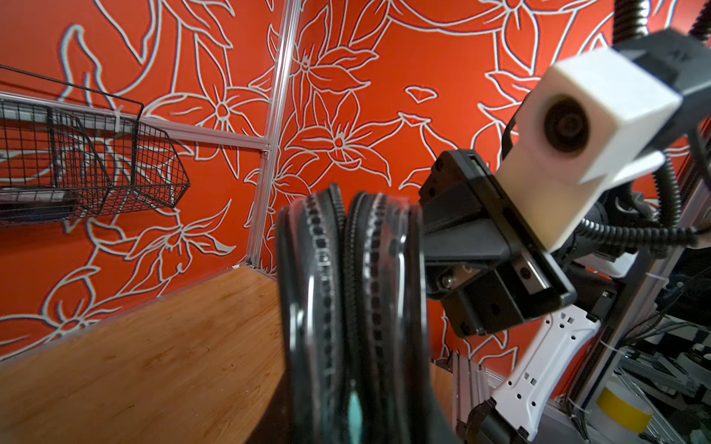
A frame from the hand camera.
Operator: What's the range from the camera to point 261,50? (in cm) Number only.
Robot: 70.8
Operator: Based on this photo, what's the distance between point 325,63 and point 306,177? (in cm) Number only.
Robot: 32.6
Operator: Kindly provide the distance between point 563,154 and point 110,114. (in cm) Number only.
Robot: 62.5
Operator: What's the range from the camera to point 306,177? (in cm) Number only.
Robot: 82.0
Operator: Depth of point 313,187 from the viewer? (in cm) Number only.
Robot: 81.5
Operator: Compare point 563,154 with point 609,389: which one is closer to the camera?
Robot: point 563,154
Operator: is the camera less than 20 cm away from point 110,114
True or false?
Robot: false
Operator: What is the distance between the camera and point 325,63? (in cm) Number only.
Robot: 74.3
